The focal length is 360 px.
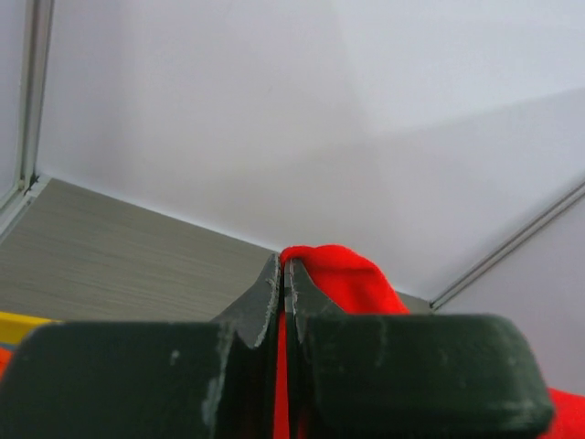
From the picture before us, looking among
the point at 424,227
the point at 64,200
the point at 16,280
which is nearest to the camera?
the point at 16,280

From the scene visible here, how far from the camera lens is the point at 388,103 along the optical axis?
2.400 feet

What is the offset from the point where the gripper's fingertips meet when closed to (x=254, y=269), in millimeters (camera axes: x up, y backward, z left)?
(-98, -726, 91)

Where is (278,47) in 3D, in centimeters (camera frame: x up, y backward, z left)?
(31.5, -64.6, 2.7)

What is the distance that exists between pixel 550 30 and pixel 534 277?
1.975 ft

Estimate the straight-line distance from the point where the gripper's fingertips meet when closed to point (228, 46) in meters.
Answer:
0.602

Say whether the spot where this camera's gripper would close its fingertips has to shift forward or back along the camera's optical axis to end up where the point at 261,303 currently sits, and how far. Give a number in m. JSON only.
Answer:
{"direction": "back", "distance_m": 0.053}

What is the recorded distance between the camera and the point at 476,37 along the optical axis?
658 millimetres

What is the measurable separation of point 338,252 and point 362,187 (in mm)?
743

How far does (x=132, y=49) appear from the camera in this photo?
632 millimetres

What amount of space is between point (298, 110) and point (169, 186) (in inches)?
13.49

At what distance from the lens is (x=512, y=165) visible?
0.855 m

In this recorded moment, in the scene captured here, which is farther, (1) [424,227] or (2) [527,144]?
(1) [424,227]

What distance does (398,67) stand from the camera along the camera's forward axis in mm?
684

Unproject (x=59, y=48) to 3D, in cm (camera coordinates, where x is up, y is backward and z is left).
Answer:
(30.3, -62.3, 41.0)

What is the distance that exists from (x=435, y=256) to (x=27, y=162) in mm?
1040

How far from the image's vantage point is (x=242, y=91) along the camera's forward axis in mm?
695

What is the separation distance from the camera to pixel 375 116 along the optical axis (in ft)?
2.454

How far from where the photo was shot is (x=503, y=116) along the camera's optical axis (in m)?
0.768

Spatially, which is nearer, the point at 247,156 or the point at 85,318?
the point at 85,318

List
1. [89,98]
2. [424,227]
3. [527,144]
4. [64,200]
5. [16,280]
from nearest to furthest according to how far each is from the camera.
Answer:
[16,280] < [89,98] < [64,200] < [527,144] < [424,227]

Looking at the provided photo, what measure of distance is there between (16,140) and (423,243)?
97.6 centimetres

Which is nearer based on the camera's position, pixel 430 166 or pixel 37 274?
pixel 37 274

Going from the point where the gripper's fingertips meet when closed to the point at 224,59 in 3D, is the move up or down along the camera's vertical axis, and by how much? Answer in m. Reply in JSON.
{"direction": "up", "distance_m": 0.314}

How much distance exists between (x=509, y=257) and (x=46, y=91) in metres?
1.198

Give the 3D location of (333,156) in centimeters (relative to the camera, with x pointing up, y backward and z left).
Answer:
(14.5, -80.6, -8.9)

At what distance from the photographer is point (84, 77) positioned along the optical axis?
0.656 meters
